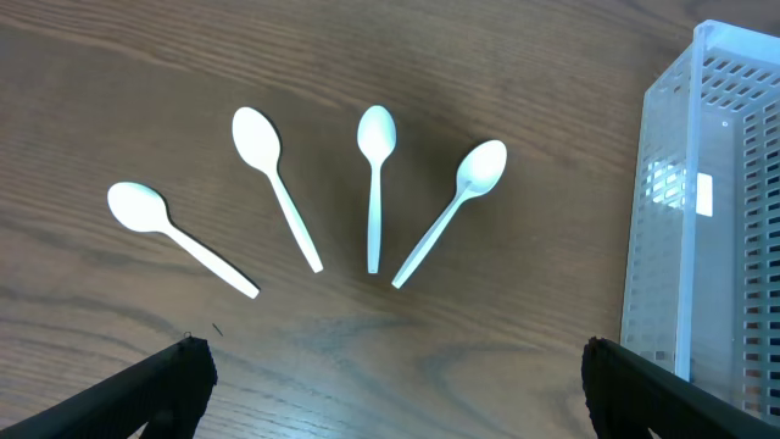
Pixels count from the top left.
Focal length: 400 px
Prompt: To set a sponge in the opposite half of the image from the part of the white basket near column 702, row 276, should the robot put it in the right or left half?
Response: Left.

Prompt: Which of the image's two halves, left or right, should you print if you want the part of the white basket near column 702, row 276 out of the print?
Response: Left.

